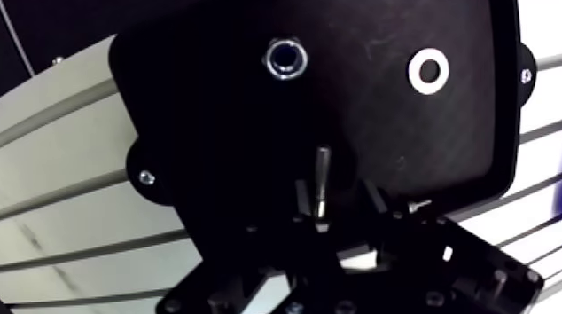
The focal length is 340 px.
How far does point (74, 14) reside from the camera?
0.14m

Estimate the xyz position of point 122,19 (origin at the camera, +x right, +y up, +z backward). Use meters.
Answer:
(-0.075, 0.066, -0.140)

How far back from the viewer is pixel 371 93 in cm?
16.3

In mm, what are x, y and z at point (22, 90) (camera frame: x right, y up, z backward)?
(-148, 39, -151)

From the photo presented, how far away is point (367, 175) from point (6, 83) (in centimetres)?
21.7

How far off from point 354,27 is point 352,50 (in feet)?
0.04

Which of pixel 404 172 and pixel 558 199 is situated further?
pixel 558 199

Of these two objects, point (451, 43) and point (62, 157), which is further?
point (62, 157)

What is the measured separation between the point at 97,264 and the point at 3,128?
0.387ft

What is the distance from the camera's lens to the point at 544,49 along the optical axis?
15.8 cm

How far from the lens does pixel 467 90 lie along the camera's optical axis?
16.5cm

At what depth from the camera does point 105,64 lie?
15.1 centimetres

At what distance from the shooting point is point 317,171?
17.5cm

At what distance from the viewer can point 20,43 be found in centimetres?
13.8

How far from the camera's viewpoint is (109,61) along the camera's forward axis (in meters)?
0.13

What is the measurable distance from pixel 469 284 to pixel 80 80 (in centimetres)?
20.4

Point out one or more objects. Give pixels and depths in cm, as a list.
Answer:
- tray (211, 87): 15.5 cm

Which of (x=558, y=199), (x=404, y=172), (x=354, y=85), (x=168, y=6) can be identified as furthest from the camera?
(x=558, y=199)
